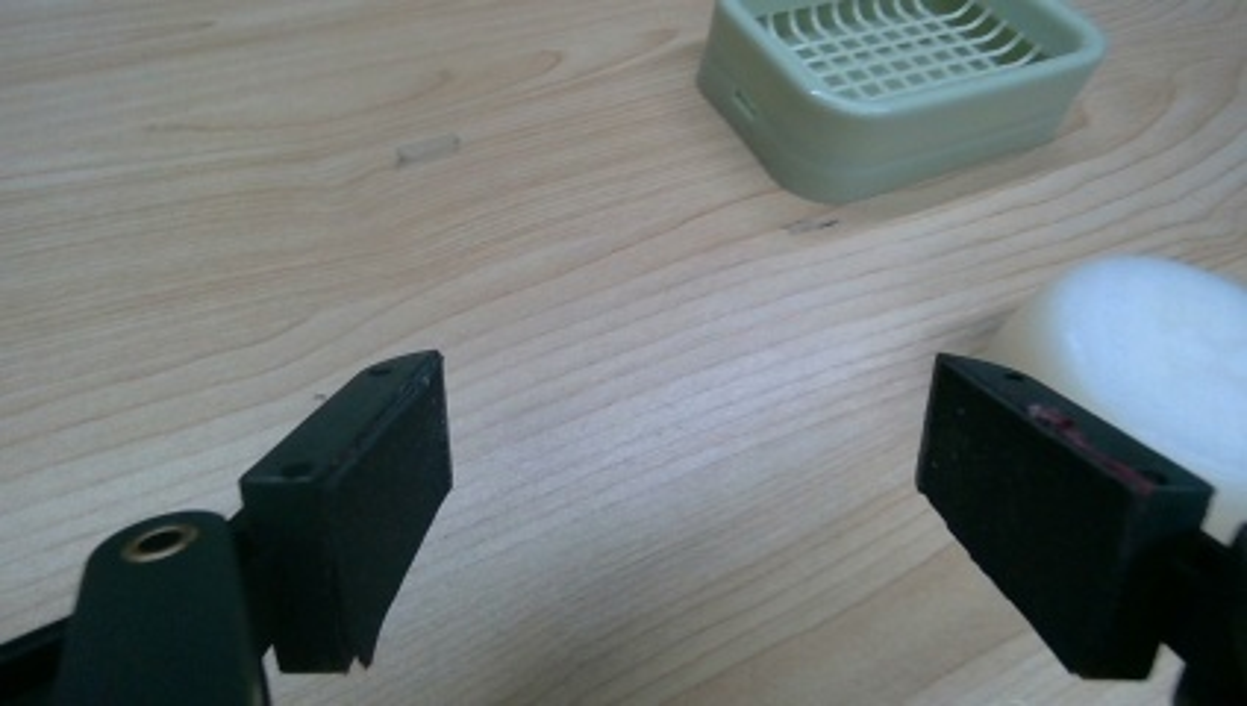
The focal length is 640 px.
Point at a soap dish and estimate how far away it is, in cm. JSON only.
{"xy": [972, 60], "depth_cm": 23.3}
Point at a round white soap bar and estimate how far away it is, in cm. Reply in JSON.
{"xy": [1127, 336], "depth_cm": 13.7}
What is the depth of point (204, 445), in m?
0.147
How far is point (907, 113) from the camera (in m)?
0.188
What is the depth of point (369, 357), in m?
0.163
